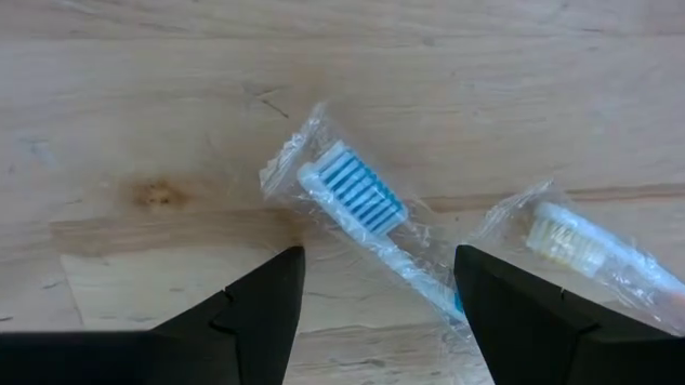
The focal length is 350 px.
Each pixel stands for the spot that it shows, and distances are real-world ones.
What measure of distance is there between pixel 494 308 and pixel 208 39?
0.094 metres

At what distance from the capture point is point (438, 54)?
0.300 feet

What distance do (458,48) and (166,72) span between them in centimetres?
7.4

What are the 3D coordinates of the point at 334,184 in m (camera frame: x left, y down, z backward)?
(0.002, -0.002, -0.096)

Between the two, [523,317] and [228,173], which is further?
[228,173]

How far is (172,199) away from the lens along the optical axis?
0.096m

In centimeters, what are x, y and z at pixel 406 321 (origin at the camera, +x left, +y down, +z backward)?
(-2.1, 4.3, -11.5)

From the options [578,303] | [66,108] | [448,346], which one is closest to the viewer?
[578,303]

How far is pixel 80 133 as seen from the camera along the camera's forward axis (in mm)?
89

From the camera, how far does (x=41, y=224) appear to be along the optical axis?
95mm

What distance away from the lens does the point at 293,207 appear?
0.100m

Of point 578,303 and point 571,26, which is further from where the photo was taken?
point 571,26

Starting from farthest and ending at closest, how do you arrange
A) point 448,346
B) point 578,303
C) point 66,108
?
point 448,346, point 66,108, point 578,303

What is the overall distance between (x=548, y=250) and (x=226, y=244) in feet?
0.329

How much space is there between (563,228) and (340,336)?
79 mm

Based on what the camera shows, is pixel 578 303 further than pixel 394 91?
No

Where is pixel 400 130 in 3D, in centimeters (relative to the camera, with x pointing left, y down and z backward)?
(-1.6, -1.7, -9.6)

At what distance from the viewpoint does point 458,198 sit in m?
0.104

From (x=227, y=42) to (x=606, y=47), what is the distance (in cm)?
10.1

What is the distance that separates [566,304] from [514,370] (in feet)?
0.064

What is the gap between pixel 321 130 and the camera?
94mm

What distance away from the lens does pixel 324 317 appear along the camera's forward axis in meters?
0.112

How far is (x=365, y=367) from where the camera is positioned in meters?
0.119
